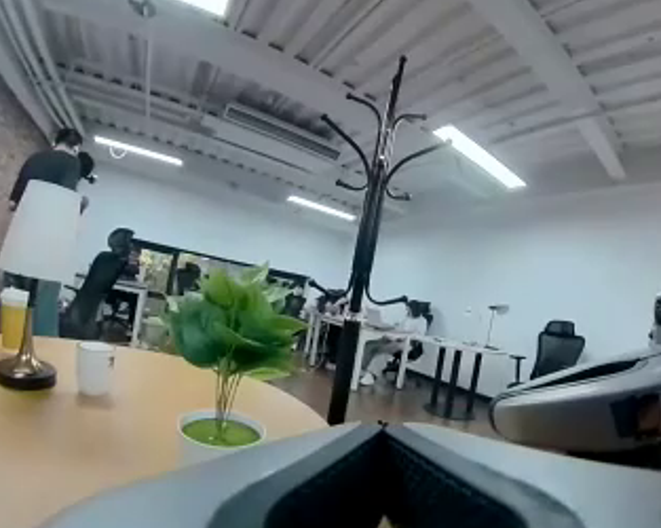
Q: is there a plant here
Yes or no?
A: Yes.
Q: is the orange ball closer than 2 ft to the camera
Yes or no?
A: This image doesn't seem to have an orange ball in it.
